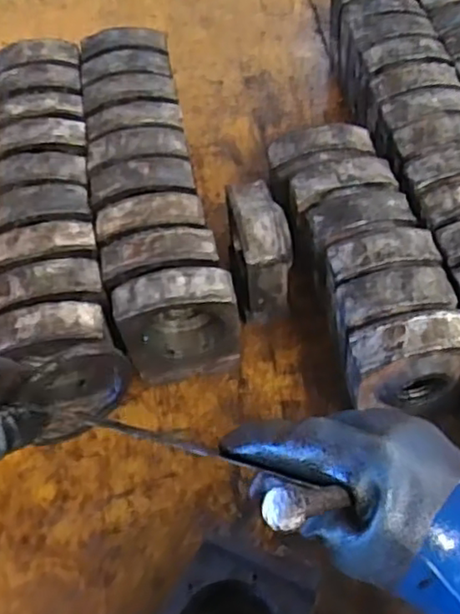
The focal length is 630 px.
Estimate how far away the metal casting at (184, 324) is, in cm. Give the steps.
Edge pixels: (114, 322), (241, 323)
Real size ≈ 18.3 cm
Apparent size = √((241 − 114)² + (323 − 322)²) = 127 px
Distance from the camera = focal length × real size ÷ apparent size = 630 × 18.3 ÷ 127 = 90.8 cm
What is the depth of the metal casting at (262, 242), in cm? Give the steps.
Edge pixels: (255, 181), (266, 321)
Real size ≈ 22.0 cm
Apparent size = √((266 − 255)² + (321 − 181)²) = 140 px
Distance from the camera = focal length × real size ÷ apparent size = 630 × 22.0 ÷ 140 = 99.0 cm
